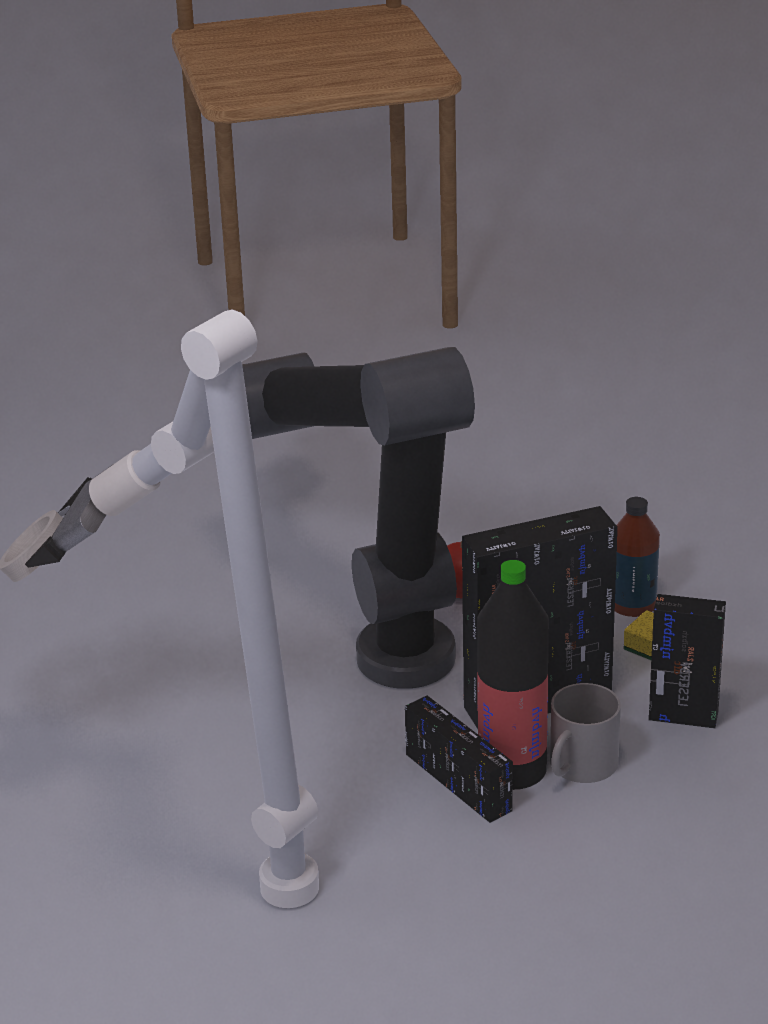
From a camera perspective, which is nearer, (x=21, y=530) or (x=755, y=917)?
(x=755, y=917)

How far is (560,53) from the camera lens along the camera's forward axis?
16.158 ft

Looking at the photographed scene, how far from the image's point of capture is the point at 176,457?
239.0cm

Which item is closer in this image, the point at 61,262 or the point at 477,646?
the point at 477,646

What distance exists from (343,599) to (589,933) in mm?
757

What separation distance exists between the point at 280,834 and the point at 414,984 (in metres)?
0.230

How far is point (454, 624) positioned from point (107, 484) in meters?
0.723

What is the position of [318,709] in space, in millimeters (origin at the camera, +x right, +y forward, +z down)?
(-88, 2858, 265)

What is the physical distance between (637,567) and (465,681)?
325 mm

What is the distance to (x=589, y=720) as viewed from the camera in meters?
2.764

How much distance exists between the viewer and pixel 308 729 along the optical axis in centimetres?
282.2

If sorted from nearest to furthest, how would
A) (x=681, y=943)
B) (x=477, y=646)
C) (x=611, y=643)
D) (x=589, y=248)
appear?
(x=681, y=943) → (x=477, y=646) → (x=611, y=643) → (x=589, y=248)

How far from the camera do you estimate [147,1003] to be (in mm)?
2408

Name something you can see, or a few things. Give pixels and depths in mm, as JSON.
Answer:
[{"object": "box", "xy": [686, 660], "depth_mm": 2751}]

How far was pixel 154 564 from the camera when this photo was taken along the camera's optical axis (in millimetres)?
3167

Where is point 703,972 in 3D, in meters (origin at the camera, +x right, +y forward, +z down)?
(0.363, 2.424, 0.524)

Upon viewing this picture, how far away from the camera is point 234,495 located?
7.421 ft

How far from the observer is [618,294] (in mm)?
3874
